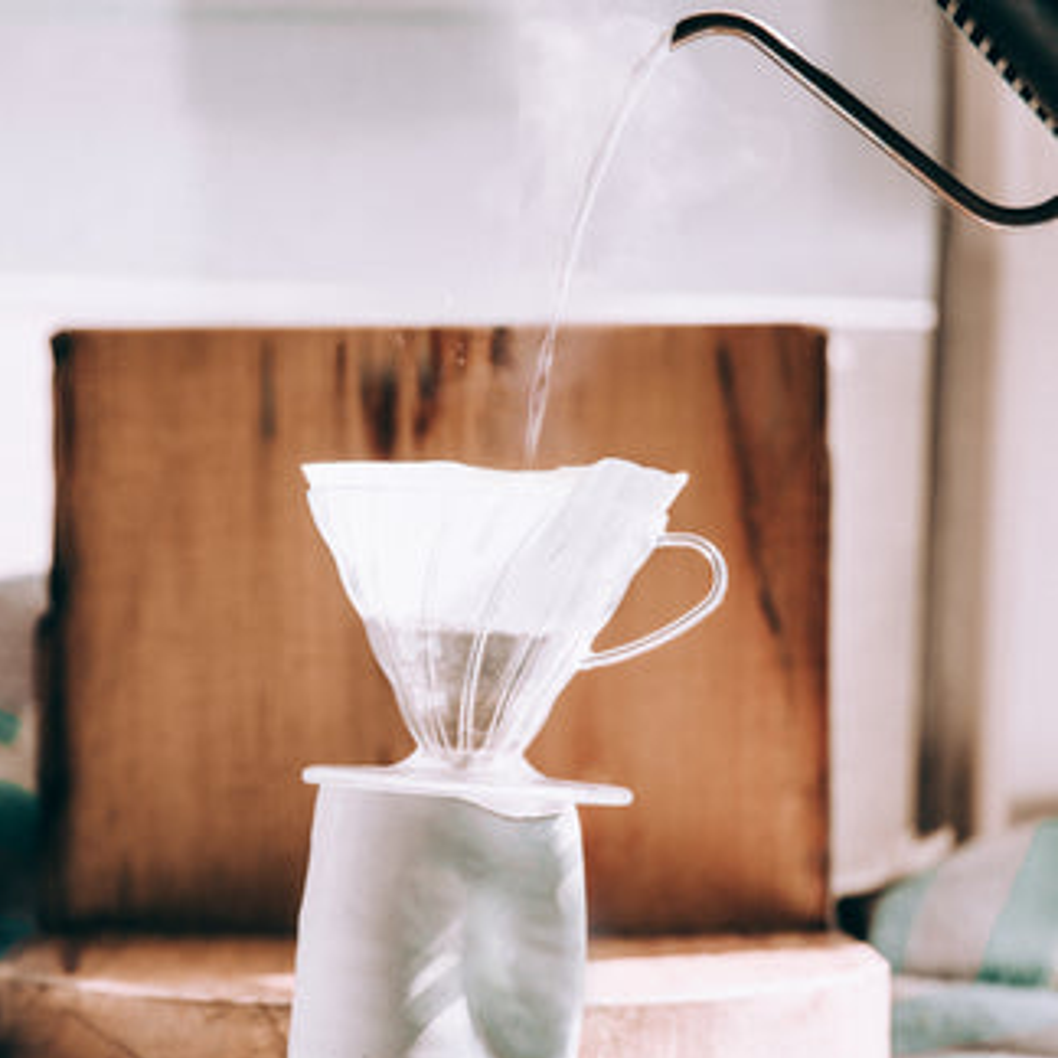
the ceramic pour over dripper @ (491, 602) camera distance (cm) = 73.3
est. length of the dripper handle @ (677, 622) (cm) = 5.4
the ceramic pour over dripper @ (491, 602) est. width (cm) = 14.1
